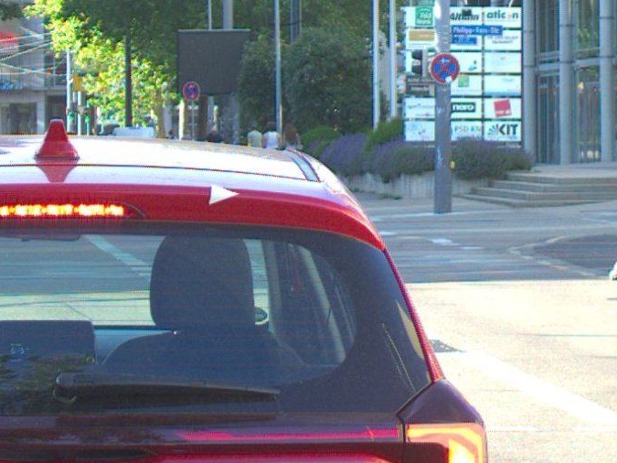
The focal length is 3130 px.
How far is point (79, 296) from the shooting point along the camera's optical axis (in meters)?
5.27

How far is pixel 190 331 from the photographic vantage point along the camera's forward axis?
17.2ft

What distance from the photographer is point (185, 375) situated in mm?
5122

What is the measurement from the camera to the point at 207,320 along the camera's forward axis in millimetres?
6307

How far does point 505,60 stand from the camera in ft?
226

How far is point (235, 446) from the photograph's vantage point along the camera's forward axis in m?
5.15

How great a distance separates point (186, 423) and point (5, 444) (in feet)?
0.99

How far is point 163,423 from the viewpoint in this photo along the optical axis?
5175 millimetres

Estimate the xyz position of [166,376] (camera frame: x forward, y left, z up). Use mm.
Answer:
(5220, 236, -240)

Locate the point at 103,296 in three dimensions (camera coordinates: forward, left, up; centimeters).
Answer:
(529, 35, -11)

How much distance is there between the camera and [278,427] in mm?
5175

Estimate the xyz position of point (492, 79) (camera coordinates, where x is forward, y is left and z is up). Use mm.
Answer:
(68811, -4023, 3317)

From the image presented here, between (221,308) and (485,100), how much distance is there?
63743 millimetres

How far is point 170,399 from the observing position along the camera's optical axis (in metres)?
5.22
